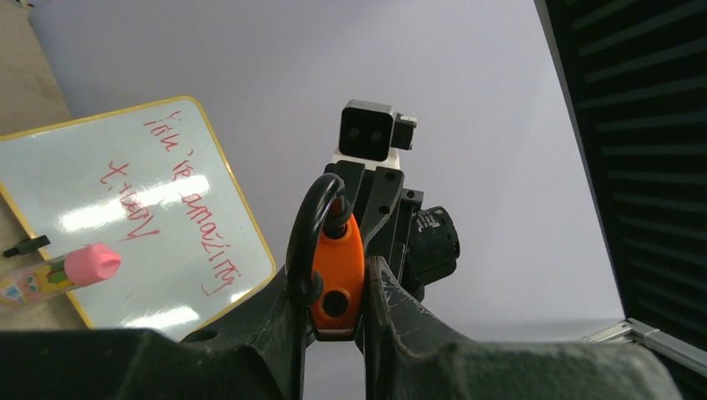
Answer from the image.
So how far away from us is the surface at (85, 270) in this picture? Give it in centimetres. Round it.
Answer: 38
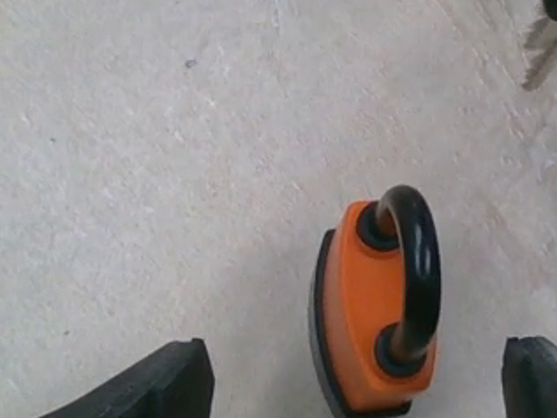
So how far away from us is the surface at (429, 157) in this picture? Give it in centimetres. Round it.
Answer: 21
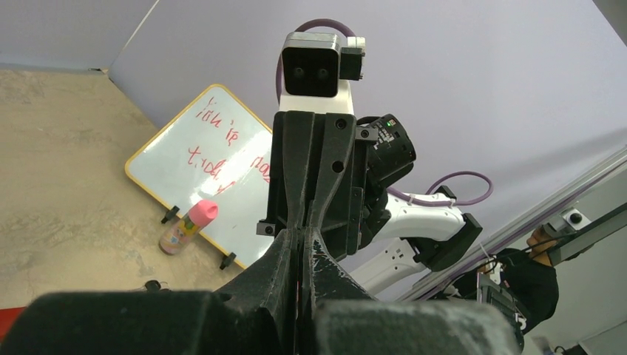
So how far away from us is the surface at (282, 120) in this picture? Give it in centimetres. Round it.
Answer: 23
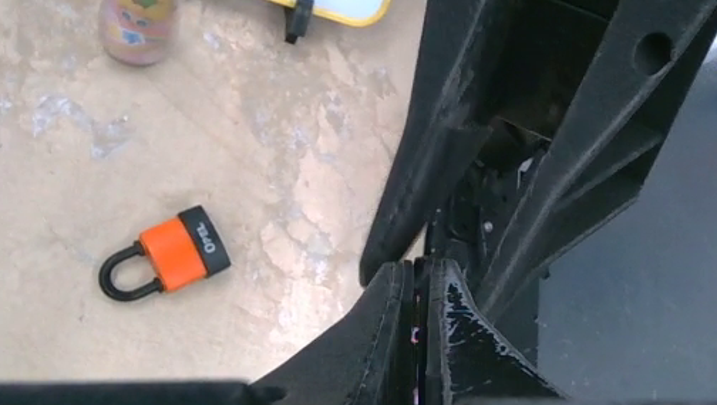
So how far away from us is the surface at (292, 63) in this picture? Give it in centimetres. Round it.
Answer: 51
